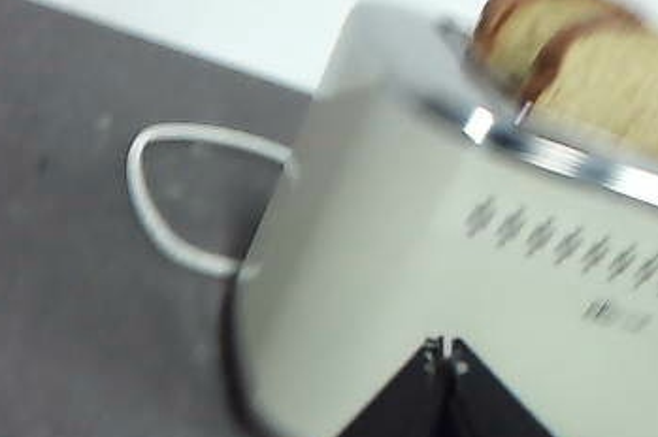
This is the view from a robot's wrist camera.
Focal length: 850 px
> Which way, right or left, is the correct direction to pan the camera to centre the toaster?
right
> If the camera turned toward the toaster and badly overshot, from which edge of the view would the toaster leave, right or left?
left
